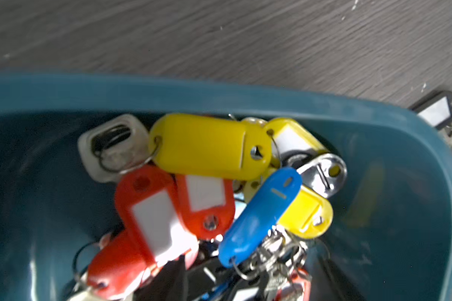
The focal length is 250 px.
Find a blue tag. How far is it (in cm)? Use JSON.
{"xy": [277, 193], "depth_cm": 9.5}
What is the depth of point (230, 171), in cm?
8.9
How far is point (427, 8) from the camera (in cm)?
14.8
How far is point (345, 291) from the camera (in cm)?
7.4
